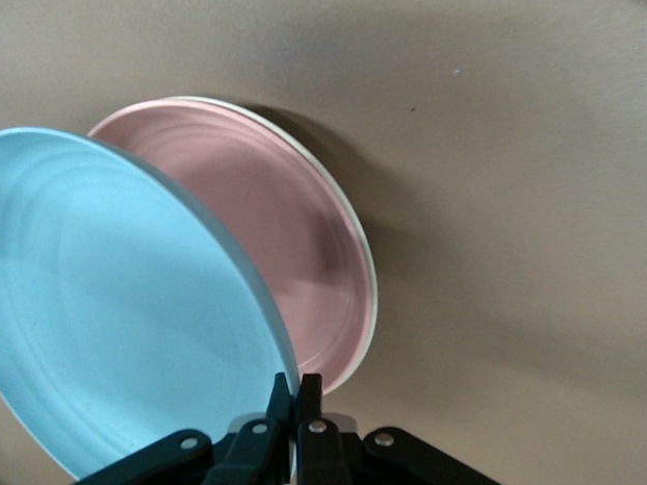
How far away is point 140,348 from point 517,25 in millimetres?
223

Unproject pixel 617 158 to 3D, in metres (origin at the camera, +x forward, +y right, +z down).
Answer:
(0.164, 0.121, -0.035)

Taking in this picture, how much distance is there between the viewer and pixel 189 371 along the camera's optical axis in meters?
0.19

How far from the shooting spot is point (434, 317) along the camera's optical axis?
0.23 metres

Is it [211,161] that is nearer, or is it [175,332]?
[175,332]

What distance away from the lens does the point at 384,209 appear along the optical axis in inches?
8.28

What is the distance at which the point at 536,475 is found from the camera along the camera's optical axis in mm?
242

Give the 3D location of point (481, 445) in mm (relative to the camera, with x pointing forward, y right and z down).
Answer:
(248, 99, 127)

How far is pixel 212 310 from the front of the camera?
174 mm

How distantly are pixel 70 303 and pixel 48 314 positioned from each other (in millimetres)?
17

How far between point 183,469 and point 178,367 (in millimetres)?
102

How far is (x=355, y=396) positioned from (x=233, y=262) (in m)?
0.17

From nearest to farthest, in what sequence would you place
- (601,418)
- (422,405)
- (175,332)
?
1. (175,332)
2. (601,418)
3. (422,405)

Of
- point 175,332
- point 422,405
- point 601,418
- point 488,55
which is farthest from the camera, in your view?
point 422,405

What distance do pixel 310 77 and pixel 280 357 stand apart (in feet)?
0.44

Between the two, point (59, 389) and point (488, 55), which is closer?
point (488, 55)

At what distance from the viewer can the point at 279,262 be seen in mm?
231

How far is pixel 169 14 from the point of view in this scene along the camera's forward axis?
21.3 cm

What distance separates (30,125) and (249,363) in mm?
249

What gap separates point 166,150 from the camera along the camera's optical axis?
224mm

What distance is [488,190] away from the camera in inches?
7.39

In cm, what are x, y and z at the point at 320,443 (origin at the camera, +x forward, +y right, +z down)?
(10.7, -0.1, 5.4)

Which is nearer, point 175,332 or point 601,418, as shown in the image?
point 175,332
